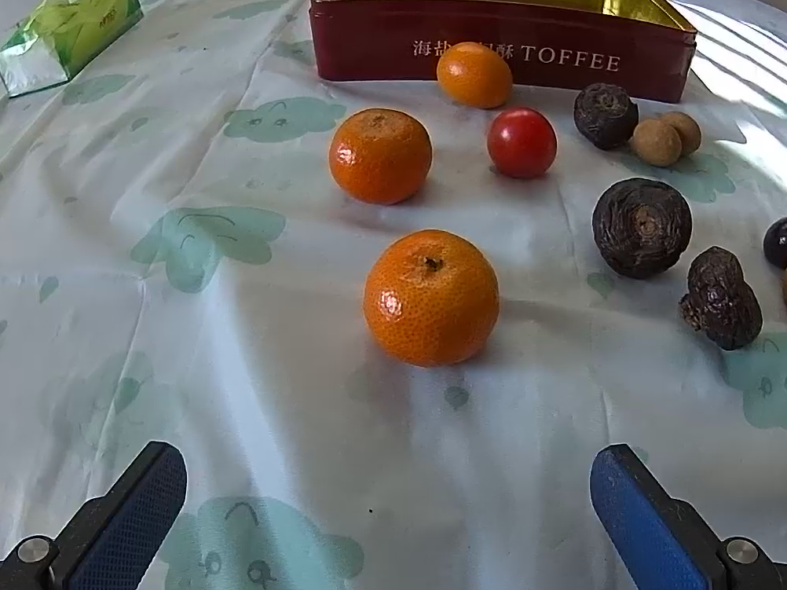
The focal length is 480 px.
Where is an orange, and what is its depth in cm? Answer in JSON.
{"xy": [430, 292], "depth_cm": 13.2}
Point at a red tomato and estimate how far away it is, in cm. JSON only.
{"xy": [522, 143], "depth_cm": 18.6}
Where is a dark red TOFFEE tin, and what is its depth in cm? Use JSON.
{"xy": [570, 19], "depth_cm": 21.7}
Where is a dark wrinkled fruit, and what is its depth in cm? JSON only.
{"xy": [640, 218], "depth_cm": 15.8}
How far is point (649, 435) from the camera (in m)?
0.131
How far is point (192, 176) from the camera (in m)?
0.214
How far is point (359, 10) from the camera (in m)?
0.226
